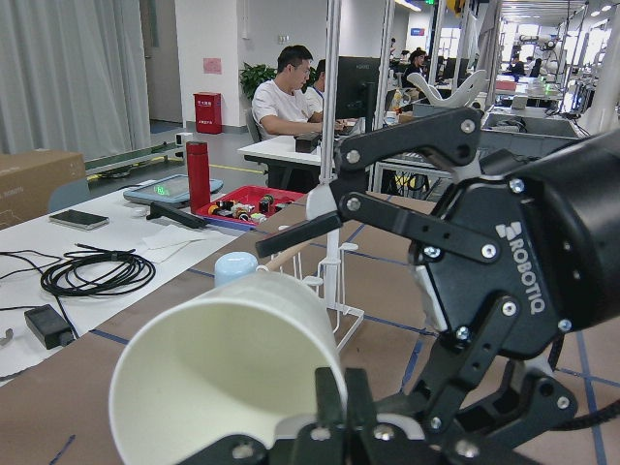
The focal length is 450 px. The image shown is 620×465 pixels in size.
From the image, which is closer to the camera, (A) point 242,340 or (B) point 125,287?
(A) point 242,340

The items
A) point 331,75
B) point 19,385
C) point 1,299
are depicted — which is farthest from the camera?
point 331,75

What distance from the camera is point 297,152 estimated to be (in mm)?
2285

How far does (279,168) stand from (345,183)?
2151mm

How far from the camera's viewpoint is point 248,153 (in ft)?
7.505

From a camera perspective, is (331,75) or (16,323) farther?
(331,75)

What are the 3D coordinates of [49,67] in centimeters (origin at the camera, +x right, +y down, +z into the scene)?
(-211.3, -134.7, 360.5)

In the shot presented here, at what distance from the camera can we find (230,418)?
193 mm

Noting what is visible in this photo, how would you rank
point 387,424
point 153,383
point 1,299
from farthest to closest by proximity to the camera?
point 1,299
point 153,383
point 387,424

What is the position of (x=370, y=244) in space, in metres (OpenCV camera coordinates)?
(0.137, 0.024, 1.059)

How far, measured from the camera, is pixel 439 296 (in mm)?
189

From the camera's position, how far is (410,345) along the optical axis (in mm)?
709

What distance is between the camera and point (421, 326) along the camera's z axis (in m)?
0.758

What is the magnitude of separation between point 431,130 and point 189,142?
1.239 meters

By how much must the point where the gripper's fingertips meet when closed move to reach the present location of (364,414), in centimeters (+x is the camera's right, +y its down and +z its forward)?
(0.2, -0.7, -3.4)

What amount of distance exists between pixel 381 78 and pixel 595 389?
152.5 cm

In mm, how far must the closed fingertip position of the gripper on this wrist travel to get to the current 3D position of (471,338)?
63

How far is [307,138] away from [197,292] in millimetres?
1622

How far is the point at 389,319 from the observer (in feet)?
2.547

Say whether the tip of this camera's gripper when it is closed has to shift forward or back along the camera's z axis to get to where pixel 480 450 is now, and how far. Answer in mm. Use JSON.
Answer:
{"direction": "back", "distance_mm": 57}

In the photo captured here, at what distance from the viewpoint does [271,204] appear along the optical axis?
1.441 m

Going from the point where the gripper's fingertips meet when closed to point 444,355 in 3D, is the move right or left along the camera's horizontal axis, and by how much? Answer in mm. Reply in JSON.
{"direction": "right", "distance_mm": 45}

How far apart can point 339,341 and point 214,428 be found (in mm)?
541

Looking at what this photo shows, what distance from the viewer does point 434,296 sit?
190mm

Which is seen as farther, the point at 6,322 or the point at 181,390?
the point at 6,322

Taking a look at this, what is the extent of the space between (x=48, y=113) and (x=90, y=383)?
12.413ft

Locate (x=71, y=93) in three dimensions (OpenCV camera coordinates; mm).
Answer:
(-2048, -1198, 3809)
